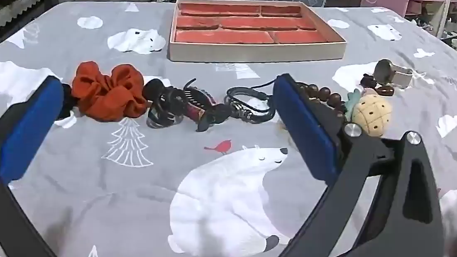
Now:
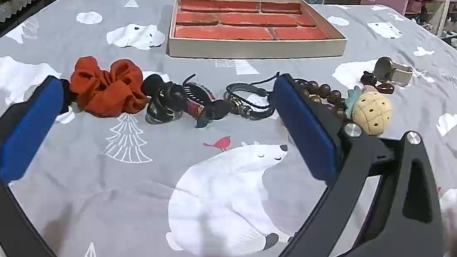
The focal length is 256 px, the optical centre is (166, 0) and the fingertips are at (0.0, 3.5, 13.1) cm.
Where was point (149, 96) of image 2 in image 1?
[150, 101]
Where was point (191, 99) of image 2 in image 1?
[192, 103]
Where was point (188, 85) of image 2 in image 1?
[188, 89]
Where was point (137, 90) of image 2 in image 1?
[138, 95]
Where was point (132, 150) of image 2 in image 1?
[134, 154]
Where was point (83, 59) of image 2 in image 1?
[85, 64]
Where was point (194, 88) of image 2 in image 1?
[195, 93]
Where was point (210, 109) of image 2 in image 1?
[210, 113]
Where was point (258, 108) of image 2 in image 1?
[259, 112]
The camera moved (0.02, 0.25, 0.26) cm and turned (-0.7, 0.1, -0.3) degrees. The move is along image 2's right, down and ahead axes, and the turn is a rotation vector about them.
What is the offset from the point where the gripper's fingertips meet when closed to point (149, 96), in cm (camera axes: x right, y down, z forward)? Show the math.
Match in image 1: (150, 101)
Lens distortion: small
Without the rotation = (150, 101) rotated by (0.7, -0.1, 0.3) degrees = (149, 97)
Shift in y = 97 - 96 = 1 px, too small to triangulate
Depth by eye ≈ 30.1 cm
Right of the camera ≈ -2.1 cm
Down from the camera ≈ 11.8 cm
From the fingertips = (right, down, depth) - fingertips = (-2.1, 11.8, 30.1) - (0.0, 3.5, 13.1) = (-2.1, 8.3, 17.0) cm
Would the fingertips close on that exact spot? no
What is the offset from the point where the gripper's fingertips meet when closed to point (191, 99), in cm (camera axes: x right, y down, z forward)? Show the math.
Match in image 1: (192, 103)
Lens distortion: small
Without the rotation = (192, 103) rotated by (0.7, -0.1, 0.3) degrees = (191, 99)
Shift in x = 191 - 191 = 0 px, too small to triangulate
Depth by eye ≈ 28.4 cm
Right of the camera ≈ 2.9 cm
Down from the camera ≈ 11.5 cm
From the fingertips = (right, down, depth) - fingertips = (2.9, 11.5, 28.4) - (0.0, 3.5, 13.1) = (2.9, 8.0, 15.3) cm
Would the fingertips close on that exact spot? no
